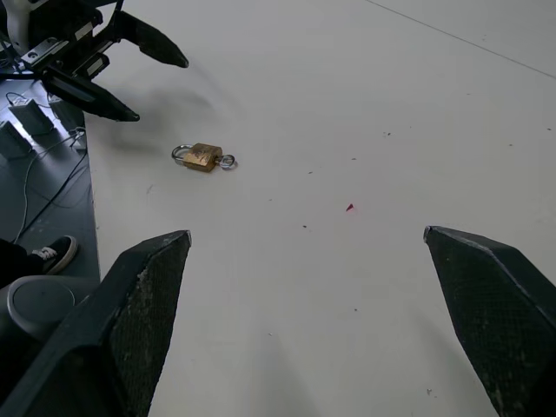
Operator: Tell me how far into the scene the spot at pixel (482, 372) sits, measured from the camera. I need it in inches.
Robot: 2.9 inches
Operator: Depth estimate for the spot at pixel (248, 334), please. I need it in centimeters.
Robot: 18.2 centimeters
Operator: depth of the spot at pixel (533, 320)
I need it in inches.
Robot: 2.3 inches
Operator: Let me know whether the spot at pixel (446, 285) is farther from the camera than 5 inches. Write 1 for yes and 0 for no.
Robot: 0
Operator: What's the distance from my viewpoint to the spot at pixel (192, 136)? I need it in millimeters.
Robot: 309 millimeters
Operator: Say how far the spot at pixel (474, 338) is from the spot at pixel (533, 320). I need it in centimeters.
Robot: 2.0 centimeters
